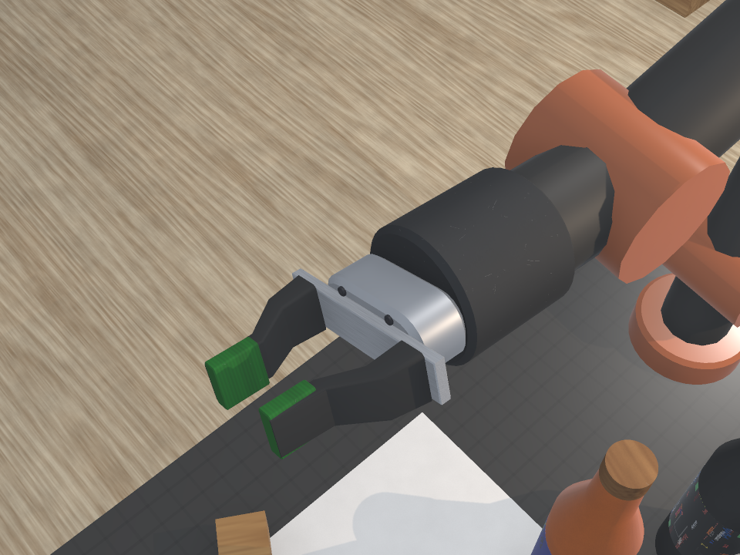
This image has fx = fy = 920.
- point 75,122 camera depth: 1.9 meters
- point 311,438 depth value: 0.4 meters
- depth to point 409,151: 1.9 meters
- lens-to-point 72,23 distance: 2.1 meters
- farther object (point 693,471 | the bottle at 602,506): point 693,471
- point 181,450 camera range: 1.5 meters
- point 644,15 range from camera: 2.2 meters
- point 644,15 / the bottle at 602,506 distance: 1.8 meters
